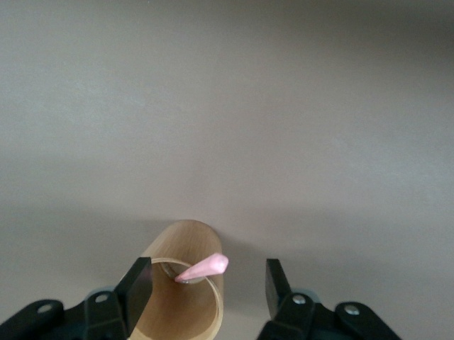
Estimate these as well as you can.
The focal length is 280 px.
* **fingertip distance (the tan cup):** 12.2cm
